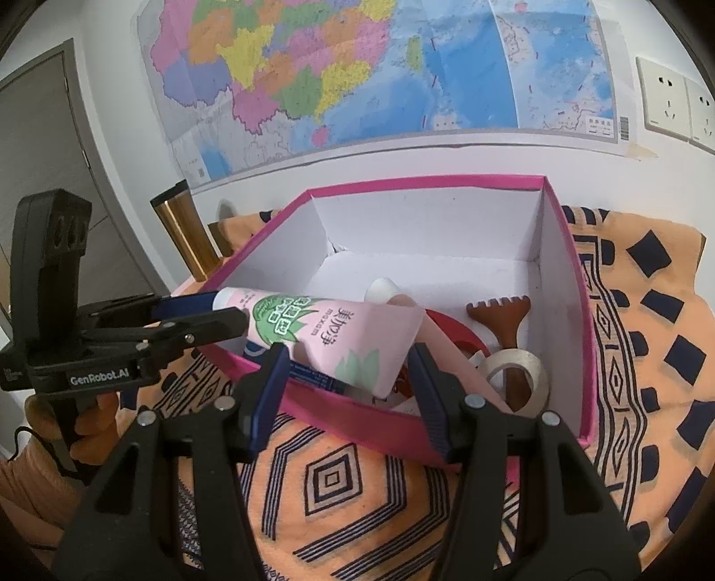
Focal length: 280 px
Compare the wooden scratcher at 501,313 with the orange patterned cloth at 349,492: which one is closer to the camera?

The orange patterned cloth.

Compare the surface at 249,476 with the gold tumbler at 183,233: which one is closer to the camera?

The surface at 249,476.

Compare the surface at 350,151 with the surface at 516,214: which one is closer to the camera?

The surface at 516,214.

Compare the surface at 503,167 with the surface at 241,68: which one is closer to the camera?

The surface at 503,167.

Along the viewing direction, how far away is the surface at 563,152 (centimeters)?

21.3cm.

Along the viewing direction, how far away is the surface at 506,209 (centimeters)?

24.3cm.

